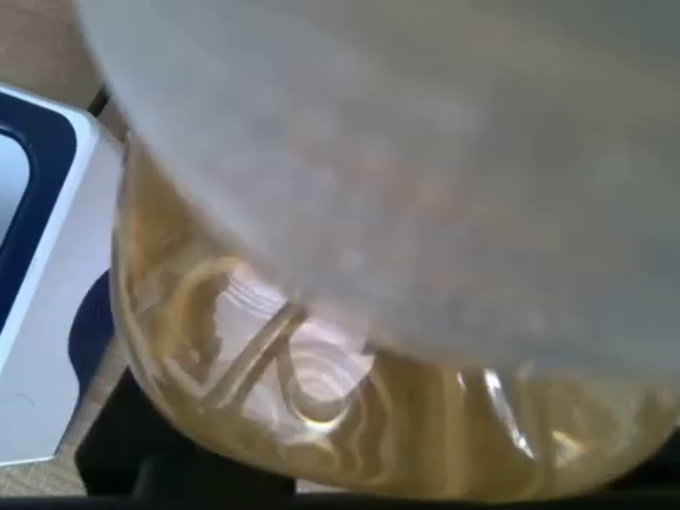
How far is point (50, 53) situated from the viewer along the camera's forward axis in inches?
7.59

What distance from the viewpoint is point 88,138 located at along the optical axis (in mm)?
141

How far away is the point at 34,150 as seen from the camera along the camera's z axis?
137 millimetres

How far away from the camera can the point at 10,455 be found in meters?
0.136

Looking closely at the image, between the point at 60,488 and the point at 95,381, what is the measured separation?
0.116 ft

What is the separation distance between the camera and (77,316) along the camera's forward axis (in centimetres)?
15.1

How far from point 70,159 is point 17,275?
4.0cm

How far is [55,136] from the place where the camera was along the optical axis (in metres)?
0.139

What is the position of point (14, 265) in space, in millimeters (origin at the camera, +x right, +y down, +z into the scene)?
(-100, 3, 133)

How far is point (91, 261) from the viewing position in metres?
0.152

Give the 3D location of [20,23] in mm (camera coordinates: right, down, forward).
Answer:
(-146, -106, 197)

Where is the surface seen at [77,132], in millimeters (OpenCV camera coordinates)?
(-85, -40, 141)

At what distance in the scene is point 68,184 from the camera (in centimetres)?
13.9

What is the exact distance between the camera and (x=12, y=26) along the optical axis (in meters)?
0.196
